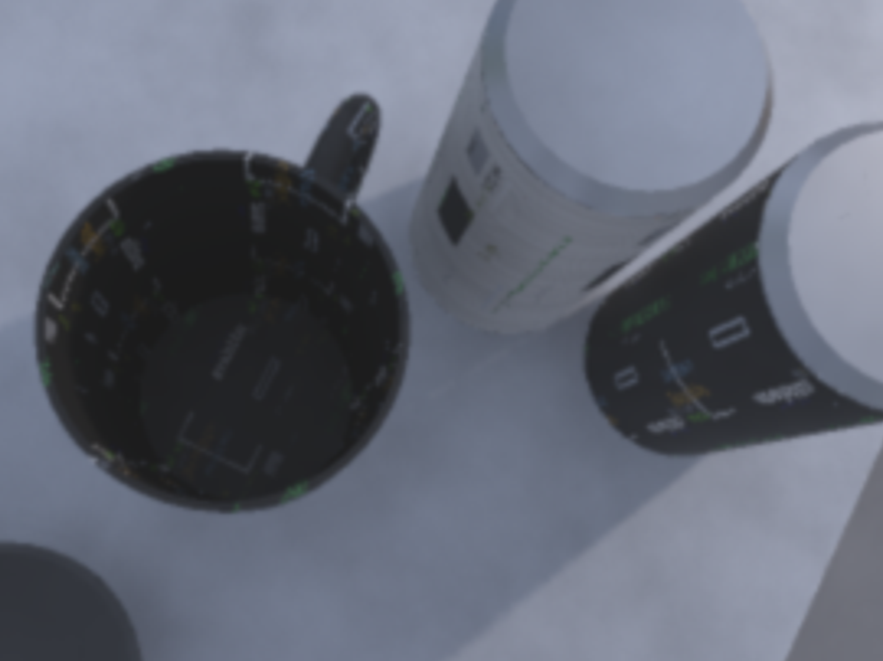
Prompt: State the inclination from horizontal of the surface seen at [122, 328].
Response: 88 deg.

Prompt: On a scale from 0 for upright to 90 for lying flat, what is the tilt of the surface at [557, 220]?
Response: 0 deg.

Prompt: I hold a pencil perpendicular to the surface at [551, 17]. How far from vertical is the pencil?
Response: 0 deg.

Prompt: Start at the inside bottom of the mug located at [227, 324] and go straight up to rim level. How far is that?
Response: 101 millimetres.

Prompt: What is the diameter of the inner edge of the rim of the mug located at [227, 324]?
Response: 75 millimetres.

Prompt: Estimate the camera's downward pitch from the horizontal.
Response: 74 deg.

